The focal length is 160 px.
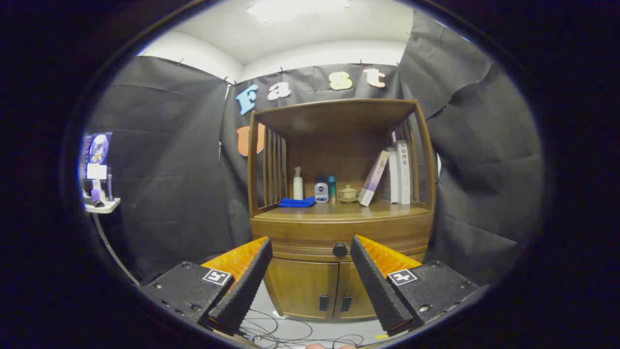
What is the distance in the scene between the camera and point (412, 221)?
346 mm

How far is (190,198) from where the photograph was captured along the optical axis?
82.9 centimetres

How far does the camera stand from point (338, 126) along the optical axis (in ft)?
2.077

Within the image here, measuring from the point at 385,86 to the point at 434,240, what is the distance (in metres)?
1.596

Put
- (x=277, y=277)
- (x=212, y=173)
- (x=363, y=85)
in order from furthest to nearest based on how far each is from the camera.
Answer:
(x=363, y=85) → (x=212, y=173) → (x=277, y=277)

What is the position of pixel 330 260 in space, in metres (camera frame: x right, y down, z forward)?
(0.044, 0.267, 0.376)

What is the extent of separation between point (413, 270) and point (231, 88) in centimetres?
175.4

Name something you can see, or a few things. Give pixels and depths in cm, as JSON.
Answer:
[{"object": "wooden cabinet", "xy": [339, 291], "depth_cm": 35.3}, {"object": "folded blue cloth", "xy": [296, 202], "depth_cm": 61.7}]

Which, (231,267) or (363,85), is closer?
(231,267)

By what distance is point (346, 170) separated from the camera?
29.37 inches

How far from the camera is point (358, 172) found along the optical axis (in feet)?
2.415

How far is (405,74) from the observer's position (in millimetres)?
968

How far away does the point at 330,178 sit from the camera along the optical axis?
72.4 centimetres

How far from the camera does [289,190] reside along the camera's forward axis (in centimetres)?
78.3

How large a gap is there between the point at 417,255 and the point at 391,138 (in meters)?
0.613

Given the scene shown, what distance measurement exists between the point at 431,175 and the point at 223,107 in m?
1.542

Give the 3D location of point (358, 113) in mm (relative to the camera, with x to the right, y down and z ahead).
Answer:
(157, -257, 494)
